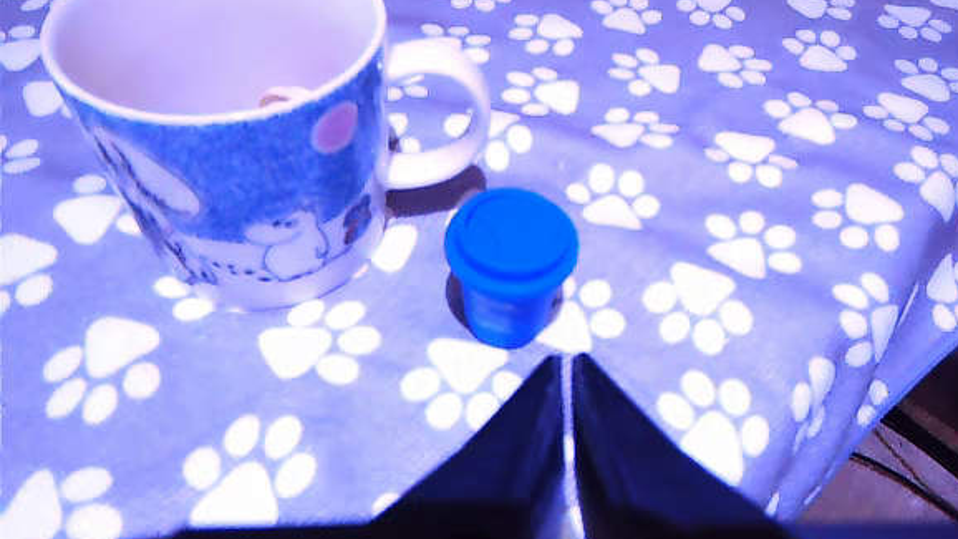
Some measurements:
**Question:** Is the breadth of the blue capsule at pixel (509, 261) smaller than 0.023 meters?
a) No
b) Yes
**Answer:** a

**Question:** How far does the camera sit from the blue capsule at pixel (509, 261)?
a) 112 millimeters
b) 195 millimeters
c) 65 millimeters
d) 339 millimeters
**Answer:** b

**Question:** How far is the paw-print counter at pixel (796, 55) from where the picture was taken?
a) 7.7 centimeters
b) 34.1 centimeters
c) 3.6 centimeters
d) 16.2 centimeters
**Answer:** b

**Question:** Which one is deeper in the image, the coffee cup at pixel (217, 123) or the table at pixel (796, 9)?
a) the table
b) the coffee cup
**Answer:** a

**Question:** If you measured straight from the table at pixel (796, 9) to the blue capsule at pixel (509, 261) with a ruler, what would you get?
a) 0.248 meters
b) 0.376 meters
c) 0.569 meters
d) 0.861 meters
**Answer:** a

